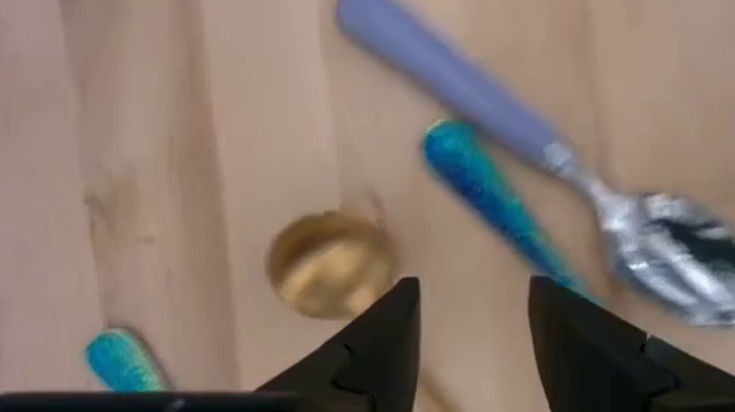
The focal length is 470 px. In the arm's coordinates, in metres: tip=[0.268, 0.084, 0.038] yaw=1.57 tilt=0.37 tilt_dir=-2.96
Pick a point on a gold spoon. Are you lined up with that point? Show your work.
Gold spoon: pixel (329, 263)
Going straight down, the gripper lands at: (479, 268)
Gap right in the image ≈ -0.048 m
Gap up in the image ≈ 0.002 m
Image right, in the arm's axes = (cos(yaw), sin(yaw)) = (cos(1.57), sin(1.57)) = (0.001, 1.000)
Image up, in the arm's axes = (-sin(yaw), cos(yaw)) = (-1.000, 0.001)
Move = gap right × image right + gap up × image up = -0.048 × (0.001, 1.000) + 0.002 × (-1.000, 0.001) = (-0.002, -0.048) m
New position = tip + move = (0.268, 0.084) + (-0.002, -0.048) = (0.266, 0.036) m
Distance to move = √((-0.002)² + (-0.048)²) = 0.048 m
Lined up (within 0.02 m)? 0.048 ≥ 0.02, so no
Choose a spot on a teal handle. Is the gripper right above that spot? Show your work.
Teal handle: pixel (493, 199)
Going straight down, the gripper lands at: (479, 268)
Gap right in the image ≈ 0.004 m
Gap up in the image ≈ 0.023 m
Image right, in the arm's axes = (cos(yaw), sin(yaw)) = (cos(1.57), sin(1.57)) = (0.001, 1.000)
Image up, in the arm's axes = (-sin(yaw), cos(yaw)) = (-1.000, 0.001)
Move = gap right × image right + gap up × image up = 0.004 × (0.001, 1.000) + 0.023 × (-1.000, 0.001) = (-0.023, 0.004) m
New position = tip + move = (0.268, 0.084) + (-0.023, 0.004) = (0.245, 0.088) m
Distance to move = √((-0.023)² + 0.004²) = 0.023 m
Lined up (within 0.02 m)? 0.023 ≥ 0.02, so no
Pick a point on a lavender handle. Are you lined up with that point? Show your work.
Lavender handle: pixel (513, 115)
Going straight down, the gripper lands at: (479, 268)
Gap right in the image ≈ 0.011 m
Gap up in the image ≈ 0.050 m
Image right, in the arm's axes = (cos(yaw), sin(yaw)) = (cos(1.57), sin(1.57)) = (0.001, 1.000)
Image up, in the arm's axes = (-sin(yaw), cos(yaw)) = (-1.000, 0.001)
Move = gap right × image right + gap up × image up = 0.011 × (0.001, 1.000) + 0.050 × (-1.000, 0.001) = (-0.050, 0.011) m
New position = tip + move = (0.268, 0.084) + (-0.050, 0.011) = (0.218, 0.095) m
Distance to move = √((-0.050)² + 0.011²) = 0.051 m
Lined up (within 0.02 m)? 0.051 ≥ 0.02, so no
